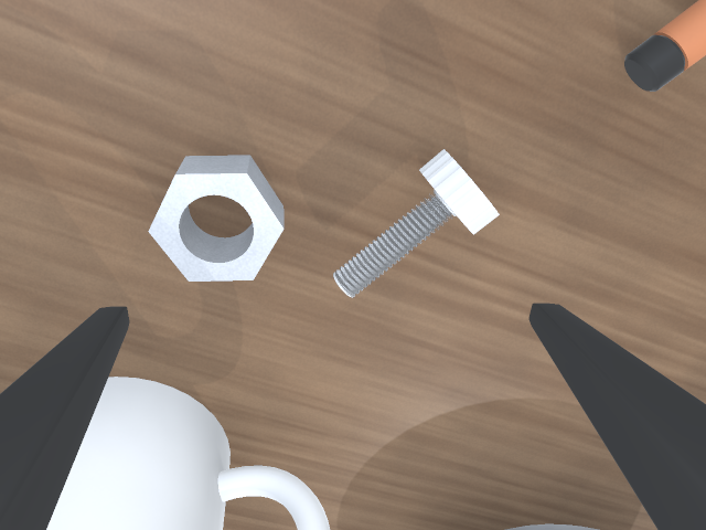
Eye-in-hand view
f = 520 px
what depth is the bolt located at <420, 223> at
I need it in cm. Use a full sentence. In camera coordinates, the bolt located at <420, 223> has a depth of 15.0 cm.
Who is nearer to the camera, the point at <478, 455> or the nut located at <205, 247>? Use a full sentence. When the point at <478, 455> and the nut located at <205, 247> are compared by distance to the camera, the closer is the nut located at <205, 247>.
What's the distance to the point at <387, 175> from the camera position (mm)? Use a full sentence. From where the picture was taken, the point at <387, 175> is about 158 mm away.
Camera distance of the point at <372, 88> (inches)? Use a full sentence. Measured from the camera, the point at <372, 88> is 5.7 in away.
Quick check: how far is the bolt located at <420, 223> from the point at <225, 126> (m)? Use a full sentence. The 3D distance between the bolt located at <420, 223> and the point at <225, 126> comes to 0.062 m.
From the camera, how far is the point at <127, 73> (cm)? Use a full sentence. The point at <127, 73> sits 13.5 cm from the camera.
